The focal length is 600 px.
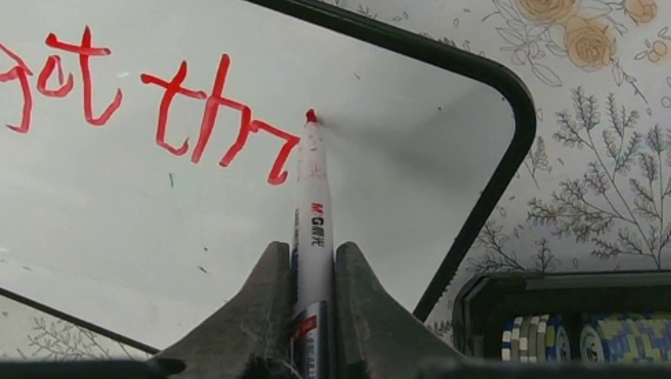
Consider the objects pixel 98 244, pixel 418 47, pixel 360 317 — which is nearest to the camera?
pixel 360 317

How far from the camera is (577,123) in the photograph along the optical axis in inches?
13.70

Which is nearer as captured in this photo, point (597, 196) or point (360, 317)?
point (360, 317)

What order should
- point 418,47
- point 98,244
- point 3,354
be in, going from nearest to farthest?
point 418,47
point 98,244
point 3,354

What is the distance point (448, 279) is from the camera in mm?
215

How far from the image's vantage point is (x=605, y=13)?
1.160 feet

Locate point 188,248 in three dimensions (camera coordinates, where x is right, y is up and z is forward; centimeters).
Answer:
(-6.1, -2.4, 24.4)

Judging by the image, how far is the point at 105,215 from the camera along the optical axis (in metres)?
0.243

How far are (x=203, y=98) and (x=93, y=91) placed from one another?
0.042 metres

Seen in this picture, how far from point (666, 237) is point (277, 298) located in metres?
0.312

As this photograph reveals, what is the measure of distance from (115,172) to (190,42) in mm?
72

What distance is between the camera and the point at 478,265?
1.117 feet

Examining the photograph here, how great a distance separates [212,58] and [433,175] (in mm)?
77

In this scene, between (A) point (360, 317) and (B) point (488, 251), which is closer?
(A) point (360, 317)

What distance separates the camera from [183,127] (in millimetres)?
202

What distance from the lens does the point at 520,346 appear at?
279 mm

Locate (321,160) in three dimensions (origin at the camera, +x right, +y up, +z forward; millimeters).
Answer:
(-4, 8, 170)

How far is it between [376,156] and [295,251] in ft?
0.195

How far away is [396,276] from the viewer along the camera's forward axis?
22.1cm

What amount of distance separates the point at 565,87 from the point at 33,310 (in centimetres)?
33.2

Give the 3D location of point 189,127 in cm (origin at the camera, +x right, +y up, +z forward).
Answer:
(-5.0, 2.1, 20.2)

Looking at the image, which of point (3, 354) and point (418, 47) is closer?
point (418, 47)

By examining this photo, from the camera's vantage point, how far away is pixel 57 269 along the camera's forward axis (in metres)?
0.279
